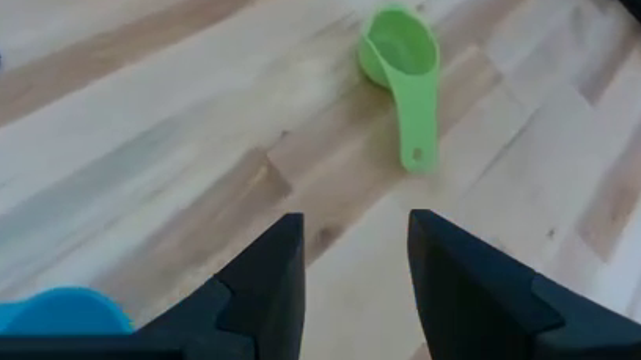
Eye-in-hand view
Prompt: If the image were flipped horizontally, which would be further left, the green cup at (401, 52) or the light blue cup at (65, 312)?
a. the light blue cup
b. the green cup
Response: b. the green cup

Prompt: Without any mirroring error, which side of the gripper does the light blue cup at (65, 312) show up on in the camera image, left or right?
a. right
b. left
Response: b. left

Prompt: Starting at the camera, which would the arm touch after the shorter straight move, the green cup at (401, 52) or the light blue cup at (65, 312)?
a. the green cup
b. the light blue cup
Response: b. the light blue cup

